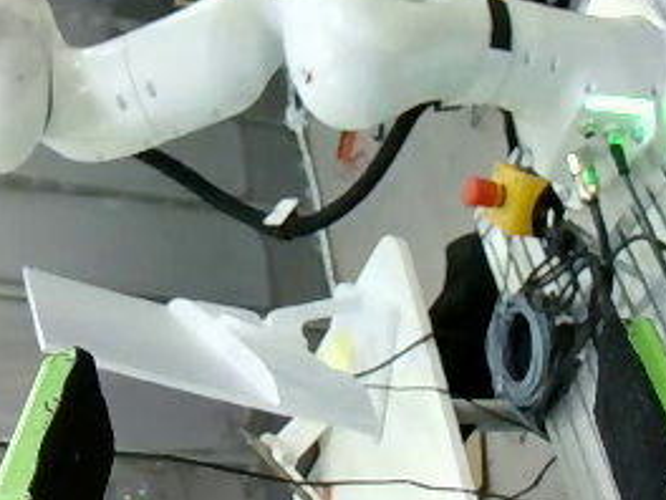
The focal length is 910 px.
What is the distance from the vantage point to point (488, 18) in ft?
2.740

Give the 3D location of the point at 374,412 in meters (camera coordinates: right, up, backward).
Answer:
(0.052, -0.206, -1.150)

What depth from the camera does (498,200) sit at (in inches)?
42.67

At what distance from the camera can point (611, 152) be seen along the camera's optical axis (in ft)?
3.010

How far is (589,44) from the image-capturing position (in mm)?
874

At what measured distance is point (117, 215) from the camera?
422.3 centimetres

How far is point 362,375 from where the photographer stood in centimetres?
123.6

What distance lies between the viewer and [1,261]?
3.783 metres

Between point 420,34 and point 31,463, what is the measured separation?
71.1 centimetres

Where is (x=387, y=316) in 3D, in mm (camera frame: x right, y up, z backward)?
(71, -89, -1213)

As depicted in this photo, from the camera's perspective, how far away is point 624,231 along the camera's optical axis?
934mm

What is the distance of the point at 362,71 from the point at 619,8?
0.386m

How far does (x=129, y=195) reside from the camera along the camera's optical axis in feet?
14.118

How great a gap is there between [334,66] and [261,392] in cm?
43.2

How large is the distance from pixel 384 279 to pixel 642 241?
42.2 centimetres

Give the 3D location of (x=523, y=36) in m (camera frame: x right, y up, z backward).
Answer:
(0.184, 0.202, -0.854)
